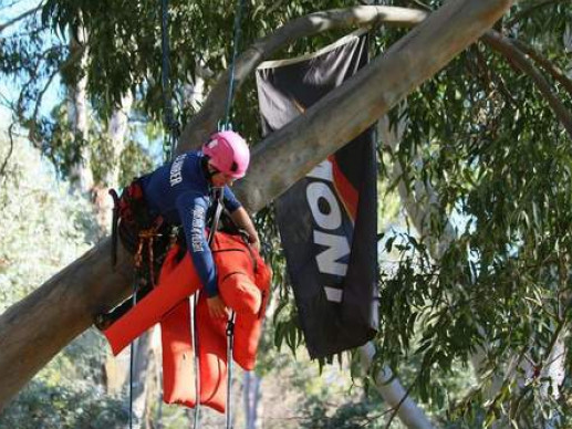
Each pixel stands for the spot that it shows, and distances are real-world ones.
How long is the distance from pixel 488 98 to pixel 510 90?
0.26 m

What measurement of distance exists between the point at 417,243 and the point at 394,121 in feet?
4.29

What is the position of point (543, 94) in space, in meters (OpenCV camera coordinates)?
(1.37, -0.64, 11.35)

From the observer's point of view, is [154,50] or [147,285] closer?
[147,285]

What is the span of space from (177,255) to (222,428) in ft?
131

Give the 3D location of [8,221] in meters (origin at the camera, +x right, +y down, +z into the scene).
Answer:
(-3.07, 0.08, 23.63)

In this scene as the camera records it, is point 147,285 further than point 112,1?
No

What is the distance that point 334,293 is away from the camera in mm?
9128

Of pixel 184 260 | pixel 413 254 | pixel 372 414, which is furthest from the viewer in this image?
pixel 372 414

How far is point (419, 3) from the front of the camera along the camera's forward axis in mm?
11691

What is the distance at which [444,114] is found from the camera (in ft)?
43.7

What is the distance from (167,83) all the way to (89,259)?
101 inches

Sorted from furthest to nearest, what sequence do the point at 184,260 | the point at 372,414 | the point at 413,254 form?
the point at 372,414 > the point at 413,254 > the point at 184,260

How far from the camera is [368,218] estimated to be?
30.3ft

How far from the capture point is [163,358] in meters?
8.21

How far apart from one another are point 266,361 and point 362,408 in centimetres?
1193

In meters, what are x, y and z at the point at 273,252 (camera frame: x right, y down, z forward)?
(-0.08, 0.24, 13.37)

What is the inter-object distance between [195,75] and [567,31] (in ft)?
10.1

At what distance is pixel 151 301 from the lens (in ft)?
26.4

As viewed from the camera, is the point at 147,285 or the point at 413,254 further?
the point at 413,254

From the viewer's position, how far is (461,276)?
12.1 m

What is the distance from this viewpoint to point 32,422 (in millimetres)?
23084

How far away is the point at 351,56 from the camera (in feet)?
31.2
